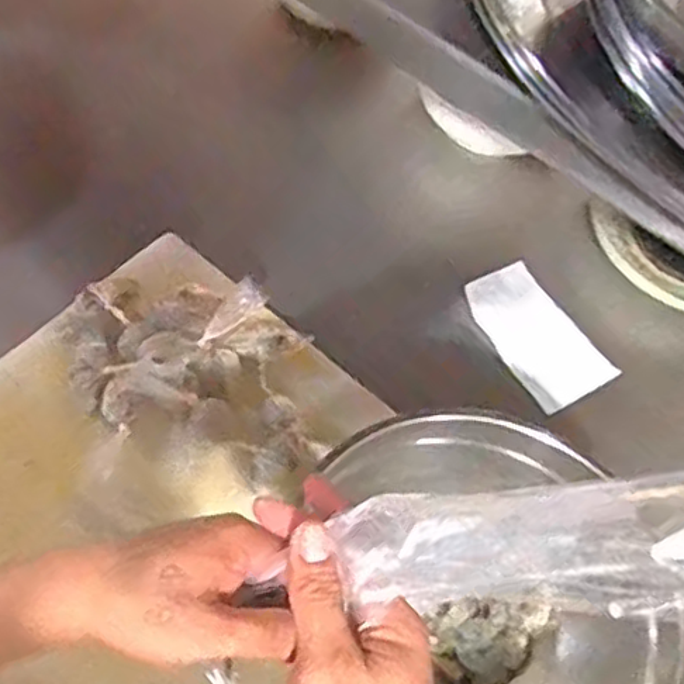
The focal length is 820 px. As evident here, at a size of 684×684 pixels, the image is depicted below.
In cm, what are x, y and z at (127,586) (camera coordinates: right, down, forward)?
(-9.8, 11.2, 35.5)

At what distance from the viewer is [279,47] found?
3.408 ft

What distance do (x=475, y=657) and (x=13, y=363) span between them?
0.45 meters

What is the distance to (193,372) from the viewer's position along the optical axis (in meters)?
0.69

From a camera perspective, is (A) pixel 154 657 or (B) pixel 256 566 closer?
(A) pixel 154 657

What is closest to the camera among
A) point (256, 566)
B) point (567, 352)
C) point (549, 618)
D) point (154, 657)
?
point (154, 657)

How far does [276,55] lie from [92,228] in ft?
0.99

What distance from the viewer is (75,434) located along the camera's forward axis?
663mm

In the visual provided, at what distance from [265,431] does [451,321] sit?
0.825ft

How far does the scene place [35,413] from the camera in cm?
66.3

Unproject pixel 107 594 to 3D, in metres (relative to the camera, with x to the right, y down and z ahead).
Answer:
(-0.107, 0.115, 0.352)

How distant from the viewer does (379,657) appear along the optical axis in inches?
13.48

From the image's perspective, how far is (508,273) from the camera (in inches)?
35.12

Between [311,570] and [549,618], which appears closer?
[311,570]

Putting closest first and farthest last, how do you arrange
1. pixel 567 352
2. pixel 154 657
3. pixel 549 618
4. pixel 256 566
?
1. pixel 154 657
2. pixel 256 566
3. pixel 549 618
4. pixel 567 352

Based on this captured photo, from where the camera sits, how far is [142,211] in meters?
1.01

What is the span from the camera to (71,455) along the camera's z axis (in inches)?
25.81

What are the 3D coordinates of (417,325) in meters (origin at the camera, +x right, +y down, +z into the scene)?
(0.067, -0.011, 0.860)

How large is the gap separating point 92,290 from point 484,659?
1.476 feet

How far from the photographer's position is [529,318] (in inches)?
34.27

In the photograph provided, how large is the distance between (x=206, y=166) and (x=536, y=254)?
39.5cm

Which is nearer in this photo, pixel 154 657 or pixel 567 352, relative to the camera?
pixel 154 657

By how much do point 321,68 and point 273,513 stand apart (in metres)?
0.77
